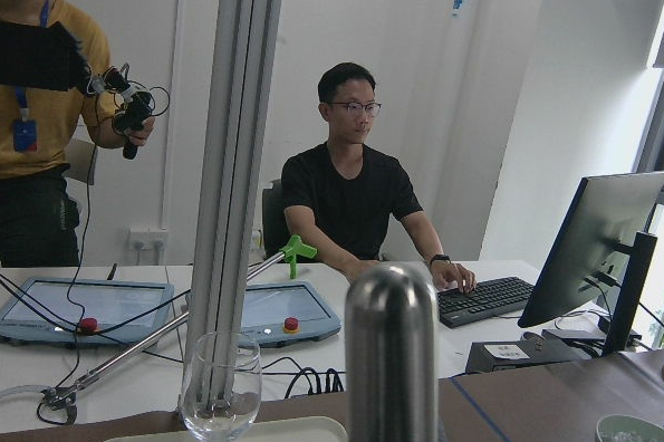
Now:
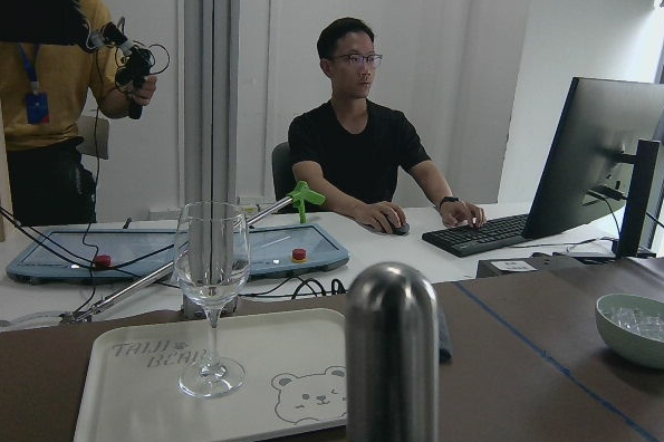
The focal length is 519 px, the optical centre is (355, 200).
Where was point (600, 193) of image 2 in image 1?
[595, 279]
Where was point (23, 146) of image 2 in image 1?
[7, 174]
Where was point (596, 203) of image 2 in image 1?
[590, 288]
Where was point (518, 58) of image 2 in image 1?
[513, 109]
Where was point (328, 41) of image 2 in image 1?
[328, 86]
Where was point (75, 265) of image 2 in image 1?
[58, 327]
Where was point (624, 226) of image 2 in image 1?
[616, 313]
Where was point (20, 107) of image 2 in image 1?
[7, 134]
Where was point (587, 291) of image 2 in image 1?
[581, 395]
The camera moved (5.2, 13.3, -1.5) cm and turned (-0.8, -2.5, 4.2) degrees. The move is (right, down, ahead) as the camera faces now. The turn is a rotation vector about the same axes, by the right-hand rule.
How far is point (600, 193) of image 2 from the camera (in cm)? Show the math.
Same point in image 1: (595, 279)
Lens distortion: small
Corrected for the turn = (595, 279) rotated by (0.8, 2.5, -4.2) degrees = (628, 254)
Shift in y = 254 − 193 = 61 px
Pixels from centre = 254 − 200 = 54 px
Depth = (focal length × move down − pixels from centre × move ahead) / shift = (519 × 13.3 − 54 × (-1.5)) / 61 = (6902.7 − (-81)) / 61 = 6983.7 / 61 = 114.5 cm
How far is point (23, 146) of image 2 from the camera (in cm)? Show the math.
Same point in image 1: (7, 174)
Lens distortion: small
Corrected for the turn = (7, 174) rotated by (0.8, 2.5, -4.2) degrees = (38, 192)
Shift in y = 192 − 146 = 46 px
Pixels from centre = 192 − 200 = -8 px
Depth = (focal length × move down − pixels from centre × move ahead) / shift = (519 × 13.3 − (-8) × (-1.5)) / 46 = (6902.7 − 12) / 46 = 6890.7 / 46 = 149.8 cm
